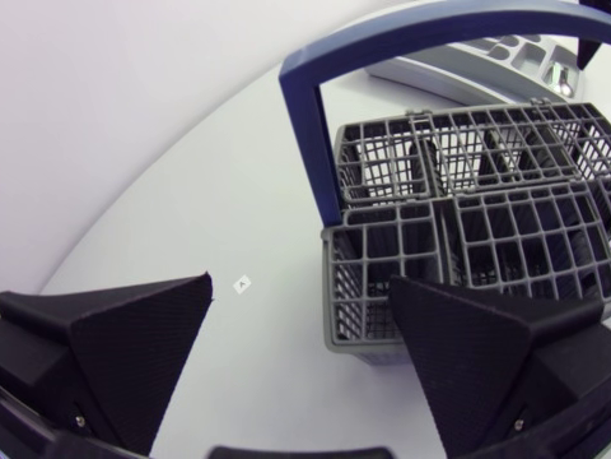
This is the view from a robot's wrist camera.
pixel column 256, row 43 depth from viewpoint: 52 centimeters
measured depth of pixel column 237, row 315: 28 centimeters
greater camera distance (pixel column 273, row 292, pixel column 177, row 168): Pixel column 177, row 168
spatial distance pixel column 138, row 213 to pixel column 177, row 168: 10 centimeters
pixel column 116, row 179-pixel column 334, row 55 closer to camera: Pixel column 334, row 55
